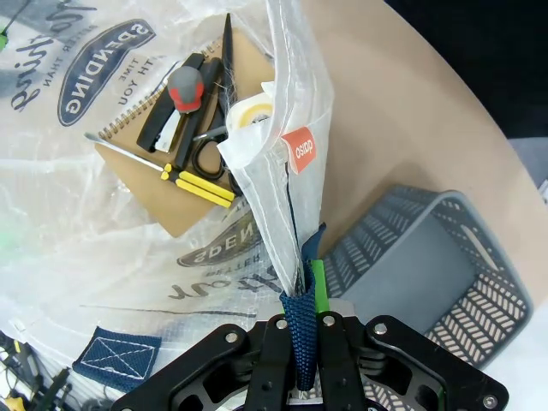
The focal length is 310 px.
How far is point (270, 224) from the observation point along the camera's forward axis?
4.15 inches

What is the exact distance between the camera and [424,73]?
334 mm

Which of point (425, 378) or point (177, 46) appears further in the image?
point (177, 46)

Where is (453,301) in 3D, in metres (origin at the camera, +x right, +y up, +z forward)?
(0.253, -0.128, 0.379)

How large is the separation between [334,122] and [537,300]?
498 millimetres

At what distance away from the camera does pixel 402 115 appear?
346mm

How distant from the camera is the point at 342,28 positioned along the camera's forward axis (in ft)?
1.06

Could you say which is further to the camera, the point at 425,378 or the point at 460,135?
the point at 460,135

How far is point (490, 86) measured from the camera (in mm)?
327

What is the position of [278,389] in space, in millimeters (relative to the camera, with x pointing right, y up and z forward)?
(1, -47, 74)

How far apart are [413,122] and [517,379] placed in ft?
1.88

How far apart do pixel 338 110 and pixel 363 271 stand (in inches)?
7.61

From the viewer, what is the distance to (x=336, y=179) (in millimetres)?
364

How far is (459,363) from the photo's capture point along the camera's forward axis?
0.07m

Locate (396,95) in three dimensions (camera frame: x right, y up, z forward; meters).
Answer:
(0.148, 0.141, 0.341)

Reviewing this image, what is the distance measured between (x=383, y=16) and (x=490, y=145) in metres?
0.22

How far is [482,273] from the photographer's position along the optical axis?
342 millimetres

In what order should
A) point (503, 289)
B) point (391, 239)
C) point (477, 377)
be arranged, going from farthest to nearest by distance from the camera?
point (503, 289), point (391, 239), point (477, 377)

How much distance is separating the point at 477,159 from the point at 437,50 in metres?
0.16

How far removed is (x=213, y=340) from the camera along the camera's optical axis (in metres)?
0.10

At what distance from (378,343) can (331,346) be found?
1.5cm

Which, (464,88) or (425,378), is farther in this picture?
(464,88)

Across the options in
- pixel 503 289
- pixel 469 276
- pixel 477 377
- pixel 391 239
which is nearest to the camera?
pixel 477 377
